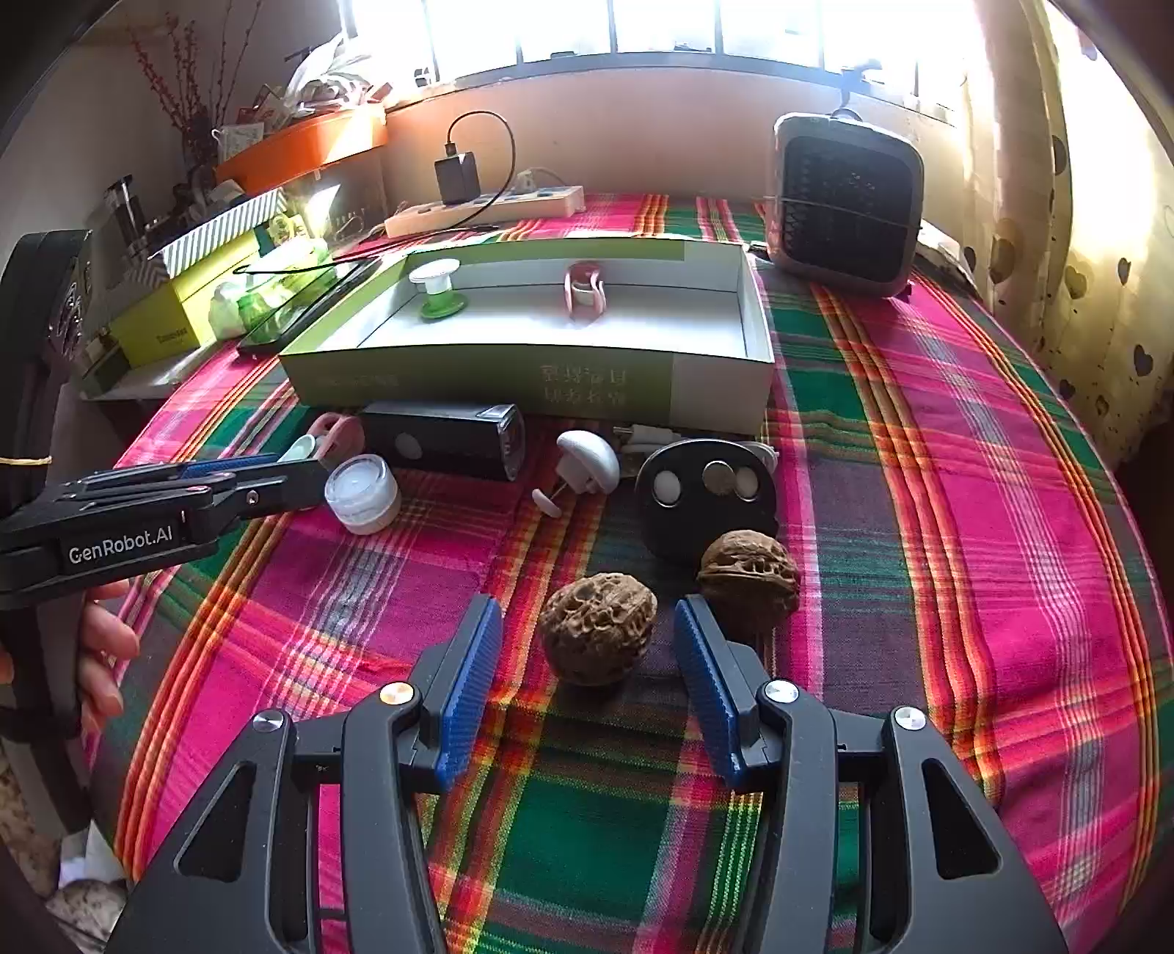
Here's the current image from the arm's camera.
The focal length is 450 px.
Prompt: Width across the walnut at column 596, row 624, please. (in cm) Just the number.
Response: 2.8

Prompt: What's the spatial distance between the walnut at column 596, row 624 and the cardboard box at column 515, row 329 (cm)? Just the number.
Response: 19.5

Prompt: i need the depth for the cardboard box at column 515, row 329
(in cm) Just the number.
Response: 24.5

